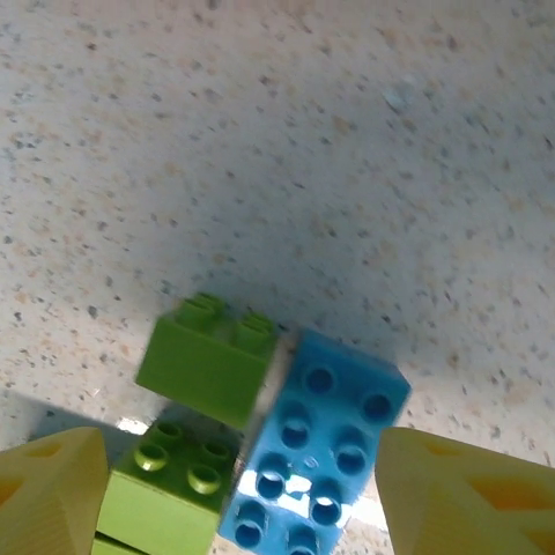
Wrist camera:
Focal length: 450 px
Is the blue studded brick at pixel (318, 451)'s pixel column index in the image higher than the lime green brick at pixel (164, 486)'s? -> Yes.
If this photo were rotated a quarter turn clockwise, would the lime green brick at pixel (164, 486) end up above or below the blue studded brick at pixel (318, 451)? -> Above.
